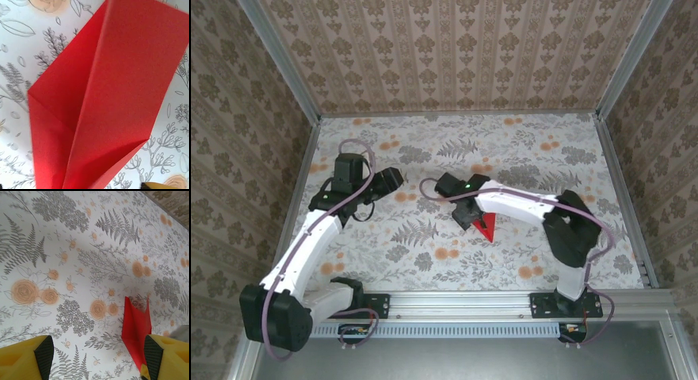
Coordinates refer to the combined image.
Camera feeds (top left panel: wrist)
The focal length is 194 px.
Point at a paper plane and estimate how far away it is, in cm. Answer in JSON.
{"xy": [101, 109], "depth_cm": 13.6}
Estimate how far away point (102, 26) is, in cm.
13.7
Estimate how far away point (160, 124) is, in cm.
17.9
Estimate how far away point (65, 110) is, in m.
0.143
